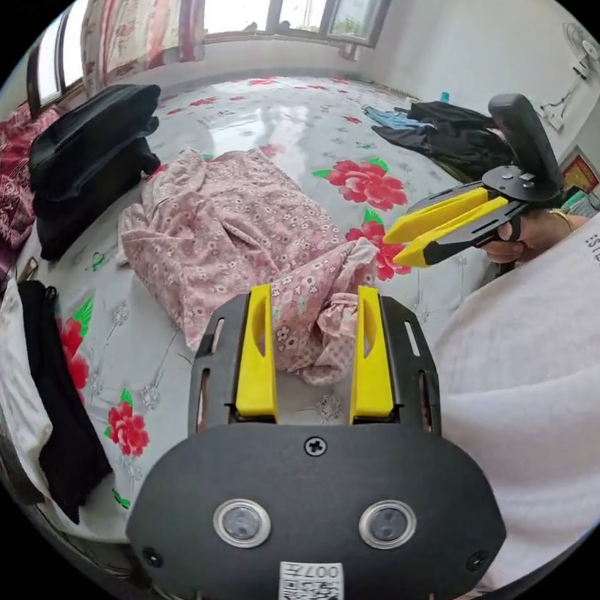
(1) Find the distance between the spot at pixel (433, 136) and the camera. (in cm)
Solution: around 61.1 cm
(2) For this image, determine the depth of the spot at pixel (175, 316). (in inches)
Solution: around 10.8 in
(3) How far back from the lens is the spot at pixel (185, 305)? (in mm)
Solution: around 256 mm
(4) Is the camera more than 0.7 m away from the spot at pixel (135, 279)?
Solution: no
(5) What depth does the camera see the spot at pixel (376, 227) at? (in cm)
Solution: around 41.2 cm
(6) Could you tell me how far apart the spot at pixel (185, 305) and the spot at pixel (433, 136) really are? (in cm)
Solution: around 109.3 cm
